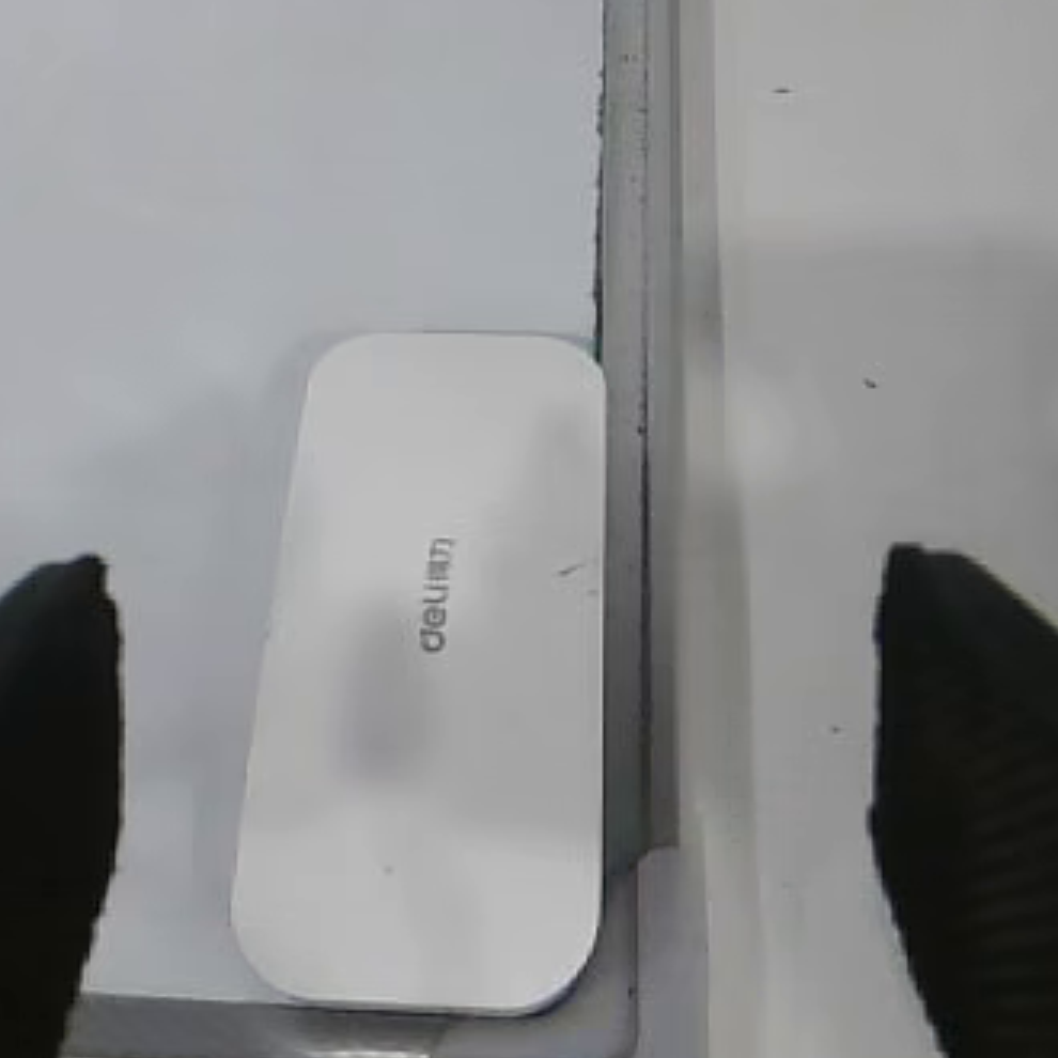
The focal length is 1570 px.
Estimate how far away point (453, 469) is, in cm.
30.6
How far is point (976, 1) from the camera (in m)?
0.433
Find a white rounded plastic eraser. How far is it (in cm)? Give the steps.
Location: (428, 671)
Edge pixels: (413, 1013), (433, 333)
Span in the image = √((433 - 413)² + (1013 - 333)²) = 680 px
Actual span ≈ 13.3 cm
Distance = focal length × actual span / span in the image = 1570 × 13.3 / 680 = 30.7 cm
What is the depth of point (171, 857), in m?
0.295
